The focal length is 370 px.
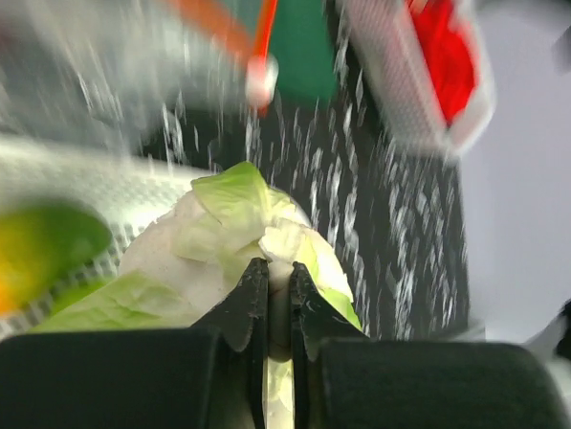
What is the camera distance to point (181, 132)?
38.0 centimetres

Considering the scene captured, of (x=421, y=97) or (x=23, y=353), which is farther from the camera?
(x=421, y=97)

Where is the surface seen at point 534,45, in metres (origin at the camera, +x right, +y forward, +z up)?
(0.508, 0.752, 0.345)

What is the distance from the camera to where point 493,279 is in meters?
0.814

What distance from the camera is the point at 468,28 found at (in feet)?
2.163

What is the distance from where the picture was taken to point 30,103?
294mm

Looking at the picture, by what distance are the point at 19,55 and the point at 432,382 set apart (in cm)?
36.8

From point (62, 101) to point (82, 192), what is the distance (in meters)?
0.086

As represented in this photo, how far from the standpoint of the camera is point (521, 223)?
2.527ft

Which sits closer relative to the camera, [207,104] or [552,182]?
[207,104]

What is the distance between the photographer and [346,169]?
21.86 inches

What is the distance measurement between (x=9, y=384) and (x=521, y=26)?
0.988 meters

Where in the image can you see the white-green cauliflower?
[237,232]

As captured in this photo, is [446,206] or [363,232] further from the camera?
[446,206]

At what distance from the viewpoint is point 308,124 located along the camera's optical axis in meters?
0.506

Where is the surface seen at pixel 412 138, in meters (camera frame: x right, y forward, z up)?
(0.208, 0.607, 0.124)

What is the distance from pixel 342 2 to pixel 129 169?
0.477m

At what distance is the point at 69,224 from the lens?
26.4 centimetres
